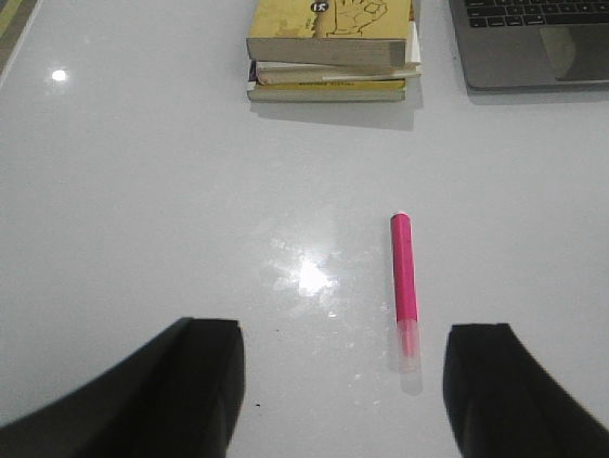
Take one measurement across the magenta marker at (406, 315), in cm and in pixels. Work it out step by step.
True size: about 12.4 cm
Opposite edges: (400, 213), (410, 371)
Size in pixels = sqrt((410 - 400)^2 + (371 - 213)^2) = 158 px
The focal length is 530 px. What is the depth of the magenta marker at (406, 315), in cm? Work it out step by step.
Distance = focal length * true size / size in pixels = 530 * 12.4 / 158 = 41.6 cm
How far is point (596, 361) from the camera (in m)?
0.37
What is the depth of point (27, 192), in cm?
46.7
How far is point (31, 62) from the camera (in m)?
0.56
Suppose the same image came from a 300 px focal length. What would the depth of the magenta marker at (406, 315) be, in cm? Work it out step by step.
Distance = focal length * true size / size in pixels = 300 * 12.4 / 158 = 23.5 cm
